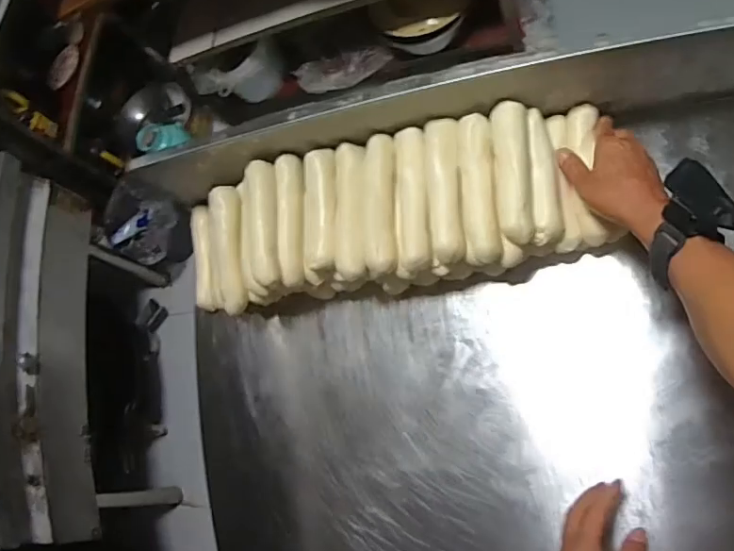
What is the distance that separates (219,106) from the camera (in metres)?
1.83

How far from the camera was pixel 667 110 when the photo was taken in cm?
55.8

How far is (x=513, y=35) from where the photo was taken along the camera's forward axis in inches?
57.16

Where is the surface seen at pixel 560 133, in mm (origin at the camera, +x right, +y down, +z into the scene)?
(196, -144, 556)

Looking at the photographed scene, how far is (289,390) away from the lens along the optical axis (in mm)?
693

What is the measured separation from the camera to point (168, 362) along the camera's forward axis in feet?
5.84

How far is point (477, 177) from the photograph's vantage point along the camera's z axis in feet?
1.80

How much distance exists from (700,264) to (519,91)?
0.853 feet

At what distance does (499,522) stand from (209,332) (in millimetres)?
417

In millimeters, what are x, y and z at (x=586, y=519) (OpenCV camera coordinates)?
(163, 206, 422)

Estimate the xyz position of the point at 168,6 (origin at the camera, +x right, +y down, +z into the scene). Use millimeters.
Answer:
(-708, -820, 1689)

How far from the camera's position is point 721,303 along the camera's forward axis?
1.162 feet

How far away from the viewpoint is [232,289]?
2.144 ft

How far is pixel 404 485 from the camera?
61.1 centimetres
